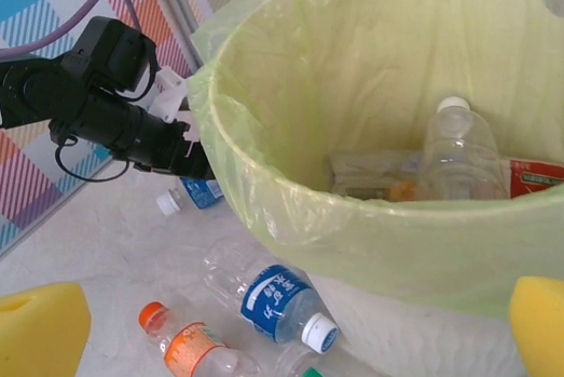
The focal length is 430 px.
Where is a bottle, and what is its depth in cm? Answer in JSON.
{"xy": [459, 164], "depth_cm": 34.3}
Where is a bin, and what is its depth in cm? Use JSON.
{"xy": [340, 56], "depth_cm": 37.6}
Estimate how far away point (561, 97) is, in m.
0.327
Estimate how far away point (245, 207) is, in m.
0.194
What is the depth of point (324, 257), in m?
0.178
